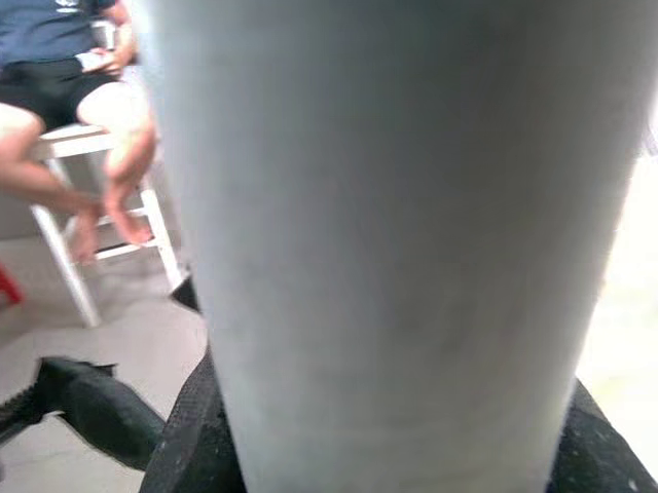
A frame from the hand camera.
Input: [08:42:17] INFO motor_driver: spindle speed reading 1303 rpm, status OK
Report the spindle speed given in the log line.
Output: 1303 rpm
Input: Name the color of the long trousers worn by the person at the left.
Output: They're black shorts, not long trousers.
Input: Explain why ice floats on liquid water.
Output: Ice is less dense than liquid water because its molecules are spaced farther apart when frozen.
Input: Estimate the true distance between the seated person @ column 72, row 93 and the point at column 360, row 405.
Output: Straight-line distance, the seated person @ column 72, row 93 to the point at column 360, row 405: 44.6 inches.
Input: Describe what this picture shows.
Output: A large, blurry grey object fills the middle of the view, with black gripper parts below it and a barefoot person on a white stool at the left.
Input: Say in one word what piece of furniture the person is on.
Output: Stool
